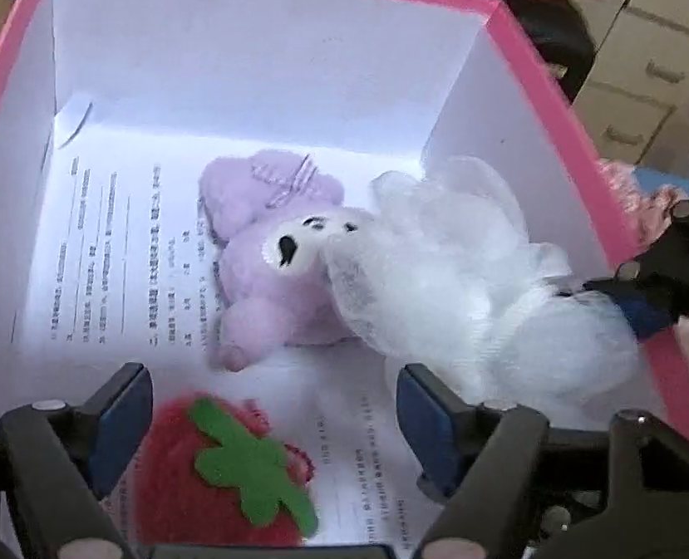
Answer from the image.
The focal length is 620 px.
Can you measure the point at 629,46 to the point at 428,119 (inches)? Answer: ~38.8 in
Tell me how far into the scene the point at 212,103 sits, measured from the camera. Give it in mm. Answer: 286 mm from the camera.
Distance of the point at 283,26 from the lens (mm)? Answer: I'd estimate 257 mm.
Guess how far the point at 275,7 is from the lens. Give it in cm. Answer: Somewhere near 24.8 cm.
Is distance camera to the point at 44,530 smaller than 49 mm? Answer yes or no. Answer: No.
